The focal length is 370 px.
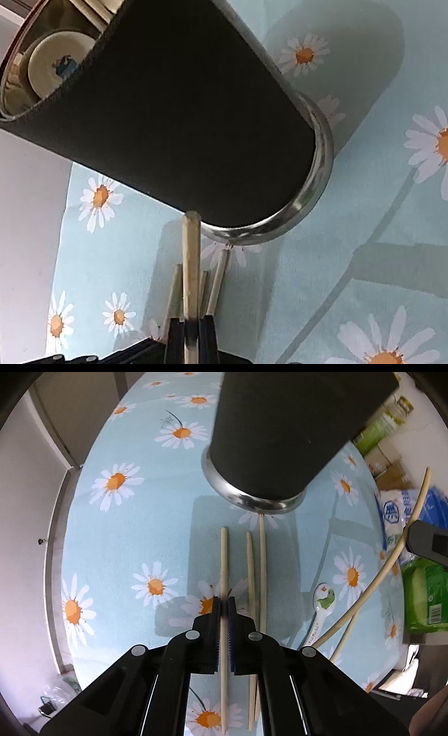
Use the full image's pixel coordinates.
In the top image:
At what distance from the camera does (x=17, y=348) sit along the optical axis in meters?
1.214

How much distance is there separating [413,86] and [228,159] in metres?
0.141

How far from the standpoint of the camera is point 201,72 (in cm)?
13.2

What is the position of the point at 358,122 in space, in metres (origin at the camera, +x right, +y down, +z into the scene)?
(0.086, -0.040, 0.224)

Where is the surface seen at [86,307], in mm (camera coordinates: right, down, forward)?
(-121, 108, 292)

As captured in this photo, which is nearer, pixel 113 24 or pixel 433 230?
pixel 113 24

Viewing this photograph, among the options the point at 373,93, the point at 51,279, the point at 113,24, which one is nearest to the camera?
the point at 113,24

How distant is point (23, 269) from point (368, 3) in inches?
59.17

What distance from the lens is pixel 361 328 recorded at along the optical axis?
0.588ft

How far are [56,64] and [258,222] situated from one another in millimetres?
150

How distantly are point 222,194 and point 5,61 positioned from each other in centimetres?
13.4

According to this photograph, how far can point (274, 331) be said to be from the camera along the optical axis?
20.4 cm

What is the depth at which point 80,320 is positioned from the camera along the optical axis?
0.291 m

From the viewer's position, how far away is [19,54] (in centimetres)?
15.9

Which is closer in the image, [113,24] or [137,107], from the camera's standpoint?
[113,24]

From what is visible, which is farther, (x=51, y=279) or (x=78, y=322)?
(x=51, y=279)

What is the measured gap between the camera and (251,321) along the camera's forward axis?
0.214 m

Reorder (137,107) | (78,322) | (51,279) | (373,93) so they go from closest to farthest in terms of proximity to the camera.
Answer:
(137,107)
(373,93)
(78,322)
(51,279)

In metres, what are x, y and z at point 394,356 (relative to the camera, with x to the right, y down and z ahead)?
(0.093, 0.088, 0.164)

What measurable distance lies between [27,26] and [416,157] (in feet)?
0.743

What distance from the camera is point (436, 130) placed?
0.194 metres

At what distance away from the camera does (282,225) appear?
0.224 m

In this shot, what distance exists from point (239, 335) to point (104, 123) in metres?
0.156
